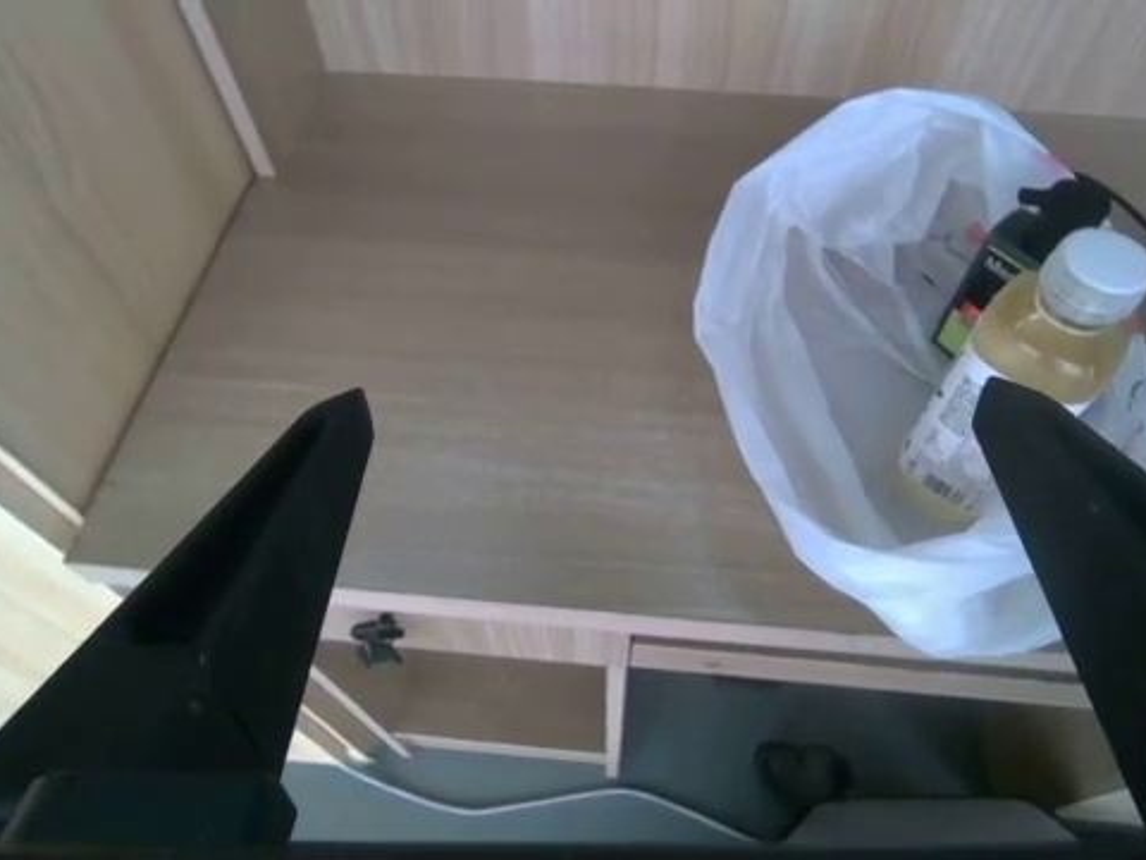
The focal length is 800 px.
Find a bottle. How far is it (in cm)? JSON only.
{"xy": [1051, 338], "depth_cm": 34.3}
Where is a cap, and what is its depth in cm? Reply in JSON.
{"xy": [1099, 266], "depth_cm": 32.2}
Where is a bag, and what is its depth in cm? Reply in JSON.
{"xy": [848, 235], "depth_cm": 55.4}
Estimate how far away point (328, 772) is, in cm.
103.1
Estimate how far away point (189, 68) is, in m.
0.516
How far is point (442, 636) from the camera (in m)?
0.524
